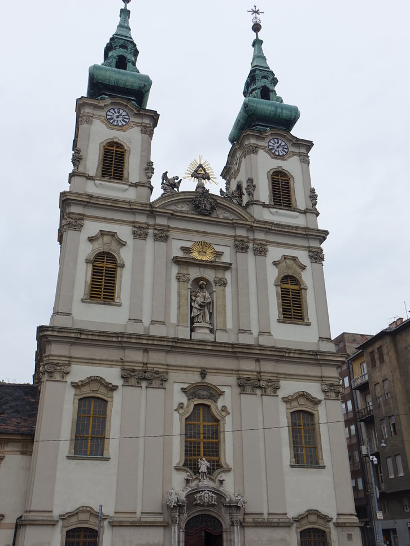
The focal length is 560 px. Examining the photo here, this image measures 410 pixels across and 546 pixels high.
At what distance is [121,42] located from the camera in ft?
129

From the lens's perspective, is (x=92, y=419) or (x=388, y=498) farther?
(x=388, y=498)

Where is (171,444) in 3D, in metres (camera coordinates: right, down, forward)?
(-1.50, 7.65, 24.87)

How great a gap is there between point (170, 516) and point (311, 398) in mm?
9124

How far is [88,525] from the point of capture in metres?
22.2

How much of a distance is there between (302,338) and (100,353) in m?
10.8

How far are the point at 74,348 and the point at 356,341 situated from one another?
138 feet

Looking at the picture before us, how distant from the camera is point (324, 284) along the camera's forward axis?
105 feet

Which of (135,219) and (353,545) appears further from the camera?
(135,219)

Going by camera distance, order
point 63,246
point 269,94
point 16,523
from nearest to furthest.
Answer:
point 16,523 → point 63,246 → point 269,94

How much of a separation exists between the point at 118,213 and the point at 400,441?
86.4 feet

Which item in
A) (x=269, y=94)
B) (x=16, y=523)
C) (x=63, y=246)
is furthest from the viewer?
(x=269, y=94)

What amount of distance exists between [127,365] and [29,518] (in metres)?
7.50

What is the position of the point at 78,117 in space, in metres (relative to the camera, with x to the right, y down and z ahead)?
(-7.57, -9.27, 33.73)

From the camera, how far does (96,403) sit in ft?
81.5

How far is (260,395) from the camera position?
27.2m

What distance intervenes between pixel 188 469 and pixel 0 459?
821 cm

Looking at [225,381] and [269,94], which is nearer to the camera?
[225,381]

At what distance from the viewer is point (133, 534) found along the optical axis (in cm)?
2253

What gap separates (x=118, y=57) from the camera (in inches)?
1508

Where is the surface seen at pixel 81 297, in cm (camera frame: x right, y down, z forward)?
(-599, 119, 2707)

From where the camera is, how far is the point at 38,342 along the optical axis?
2862 cm

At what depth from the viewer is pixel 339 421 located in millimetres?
27816
